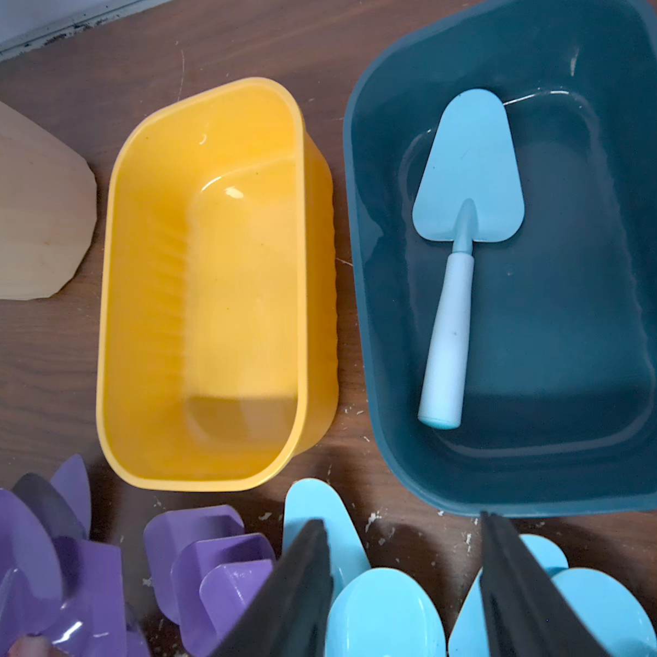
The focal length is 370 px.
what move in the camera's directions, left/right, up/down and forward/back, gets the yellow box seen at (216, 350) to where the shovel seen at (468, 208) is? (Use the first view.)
Right 199 mm / up 90 mm / back 80 mm.
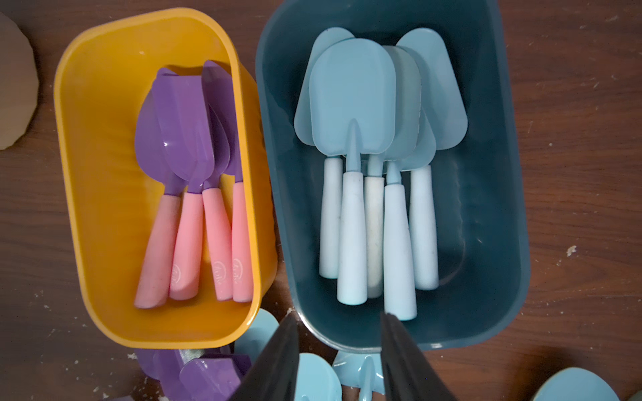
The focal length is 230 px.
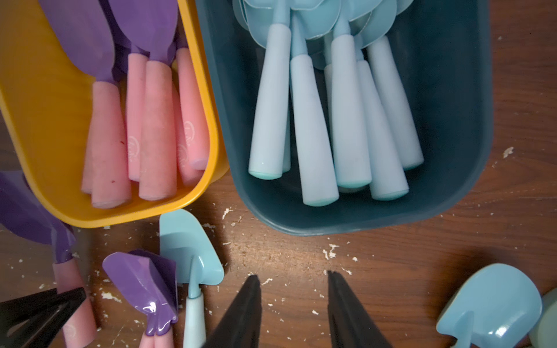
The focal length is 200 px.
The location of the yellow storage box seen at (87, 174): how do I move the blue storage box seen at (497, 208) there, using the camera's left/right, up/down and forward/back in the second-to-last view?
Left 355 mm / up 29 mm / forward 33 mm.
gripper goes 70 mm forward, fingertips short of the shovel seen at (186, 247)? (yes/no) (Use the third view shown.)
Yes.
